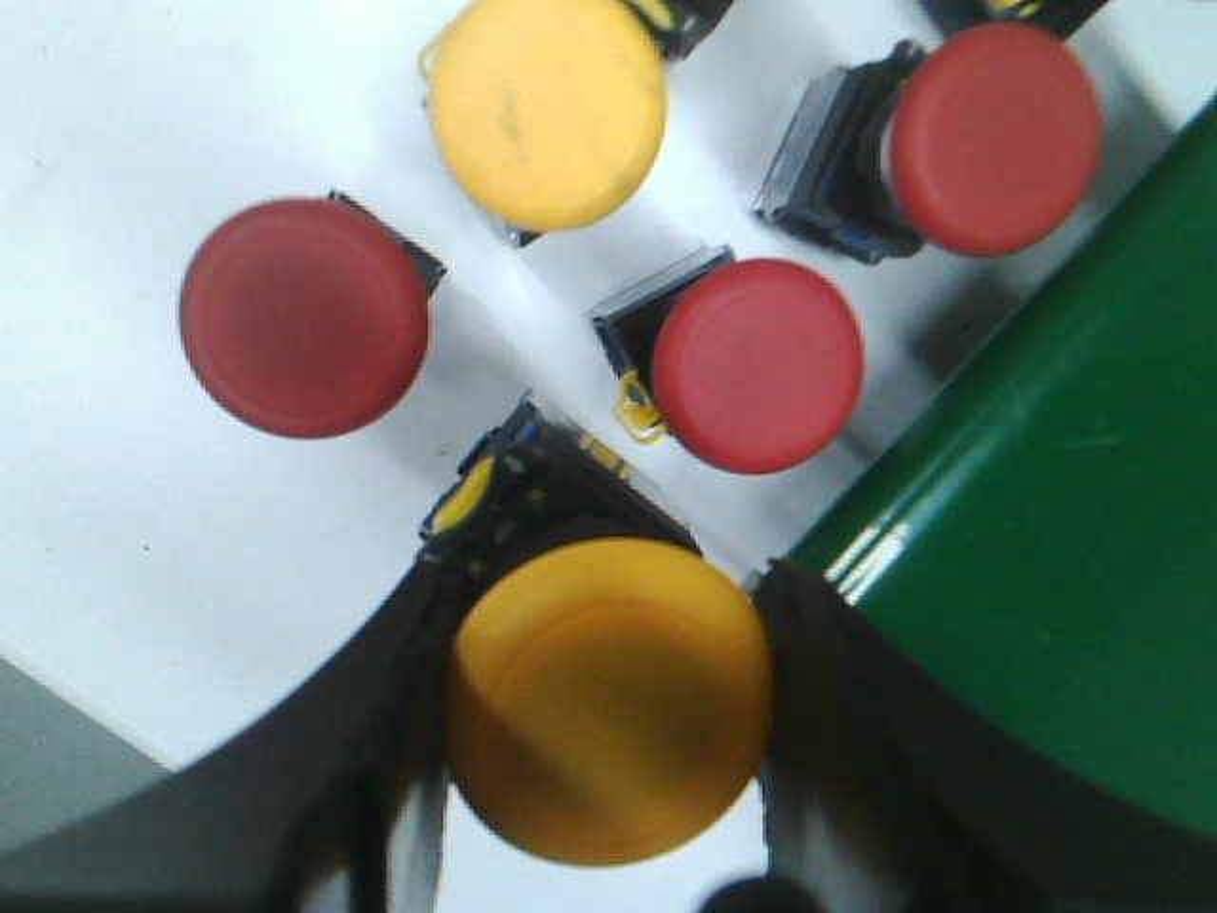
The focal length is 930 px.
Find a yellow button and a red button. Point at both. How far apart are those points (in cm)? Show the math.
Yellow button: at (546, 86), depth ≈ 14.9 cm
Red button: at (301, 293), depth ≈ 14.8 cm
Offset across the image ≈ 5.1 cm
Depth offset = 14.9 − 14.8 = 0.1 cm
Distance = √(offset across the image² + depth offset²) = √(5.1² + 0.1²) = 5.1 cm
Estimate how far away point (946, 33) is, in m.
0.224
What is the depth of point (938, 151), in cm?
15.9
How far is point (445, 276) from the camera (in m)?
0.224
